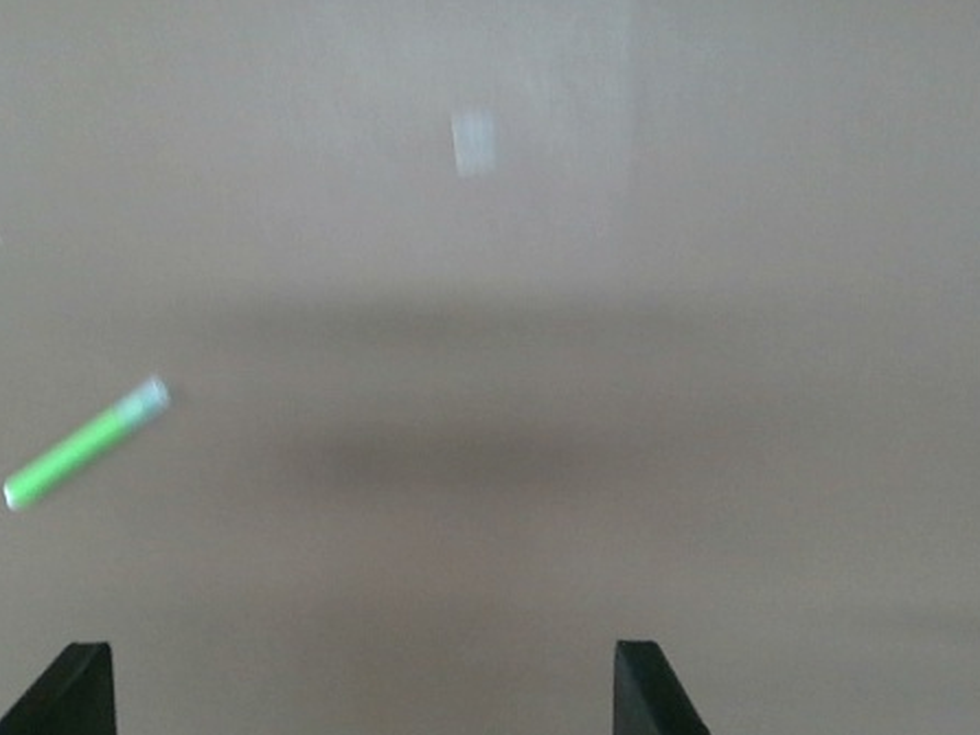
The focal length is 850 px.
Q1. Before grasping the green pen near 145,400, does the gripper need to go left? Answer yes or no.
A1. yes

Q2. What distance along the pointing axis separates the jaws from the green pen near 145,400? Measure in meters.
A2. 0.370 m

